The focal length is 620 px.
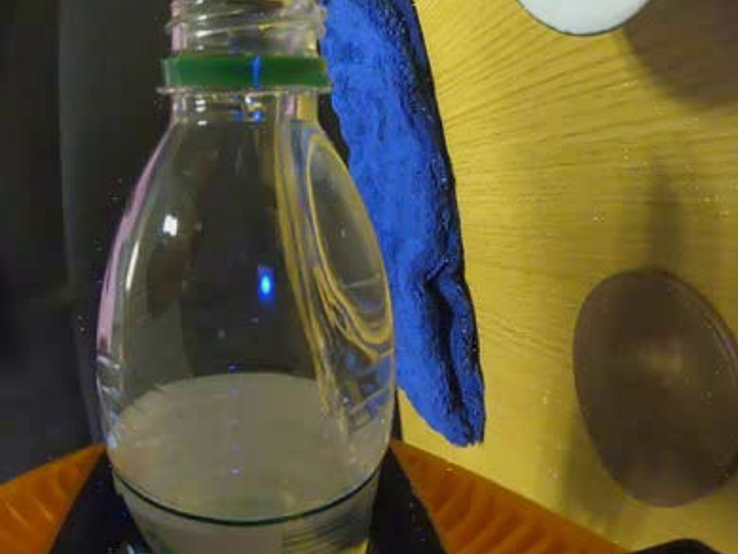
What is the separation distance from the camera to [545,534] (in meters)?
0.105

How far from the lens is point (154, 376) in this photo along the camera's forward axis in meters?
0.096

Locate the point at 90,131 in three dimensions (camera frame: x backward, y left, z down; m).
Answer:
(-0.383, 0.196, -0.114)

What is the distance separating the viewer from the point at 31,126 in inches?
14.50

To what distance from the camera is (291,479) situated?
10.2cm

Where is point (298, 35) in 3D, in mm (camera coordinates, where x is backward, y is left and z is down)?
(-93, 11, -46)

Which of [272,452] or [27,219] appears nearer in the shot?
[272,452]

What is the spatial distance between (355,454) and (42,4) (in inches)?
17.31

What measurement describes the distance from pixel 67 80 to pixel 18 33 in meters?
0.062

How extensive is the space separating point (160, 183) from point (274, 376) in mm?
41

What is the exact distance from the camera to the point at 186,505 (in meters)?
0.099

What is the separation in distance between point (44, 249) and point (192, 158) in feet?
1.132

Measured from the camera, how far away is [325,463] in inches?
4.14

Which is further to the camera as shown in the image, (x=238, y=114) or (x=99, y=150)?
(x=99, y=150)

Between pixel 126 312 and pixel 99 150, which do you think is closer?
pixel 126 312

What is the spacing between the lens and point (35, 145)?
370 millimetres

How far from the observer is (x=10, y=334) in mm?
373

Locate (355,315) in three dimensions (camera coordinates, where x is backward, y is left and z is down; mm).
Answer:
(-104, 2, 8)

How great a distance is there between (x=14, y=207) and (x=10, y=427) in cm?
18.6

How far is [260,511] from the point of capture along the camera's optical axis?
0.332ft
